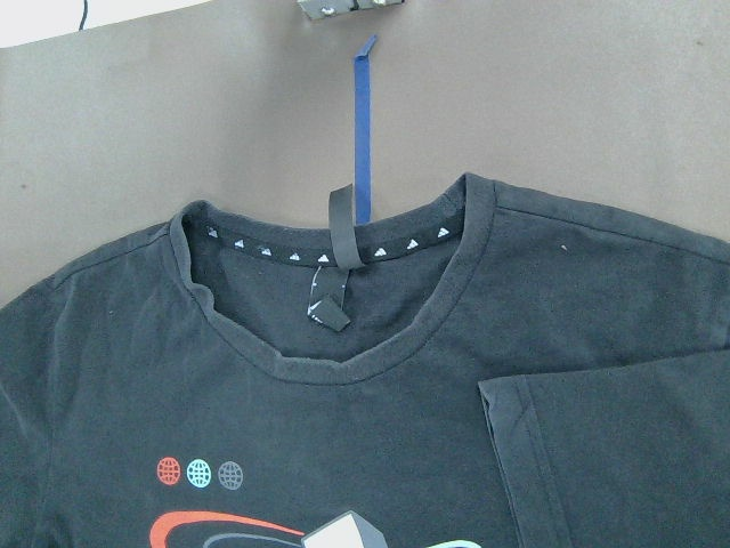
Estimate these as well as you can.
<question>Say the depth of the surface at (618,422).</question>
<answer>10.6 in.</answer>
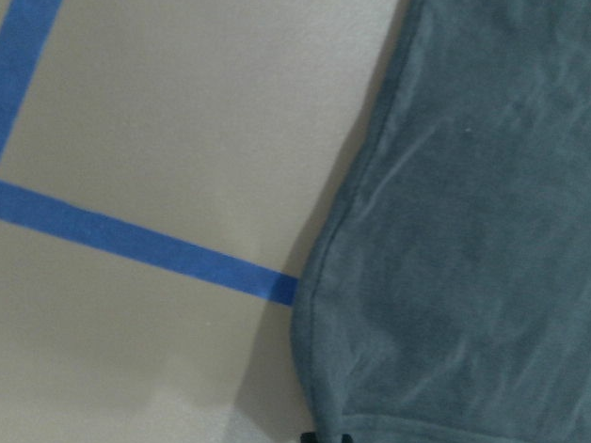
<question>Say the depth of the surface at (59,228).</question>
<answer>4.7 in.</answer>
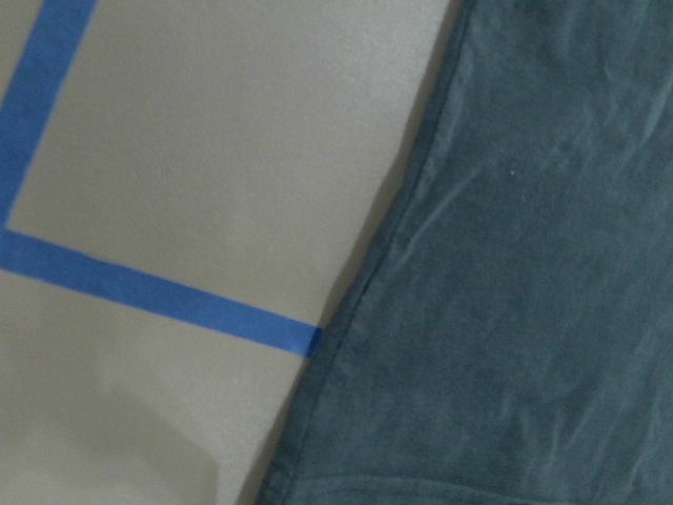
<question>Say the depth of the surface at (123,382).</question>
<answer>5.3 in.</answer>
